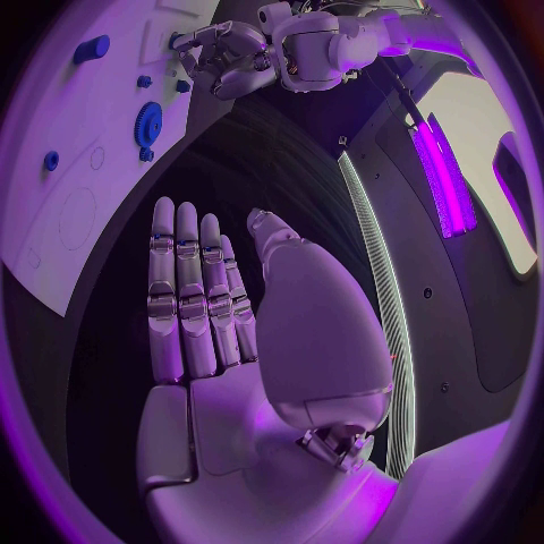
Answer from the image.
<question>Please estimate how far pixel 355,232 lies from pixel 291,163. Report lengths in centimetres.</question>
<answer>Close to 85.3 cm.</answer>
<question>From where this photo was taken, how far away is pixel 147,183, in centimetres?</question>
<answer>24.0 cm or so.</answer>
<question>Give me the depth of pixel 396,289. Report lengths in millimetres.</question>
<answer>1073 mm.</answer>
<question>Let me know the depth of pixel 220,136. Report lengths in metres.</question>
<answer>0.794 m.</answer>
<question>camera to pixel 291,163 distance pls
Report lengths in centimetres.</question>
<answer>Around 119.3 cm.</answer>
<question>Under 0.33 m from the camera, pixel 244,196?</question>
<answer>nope</answer>
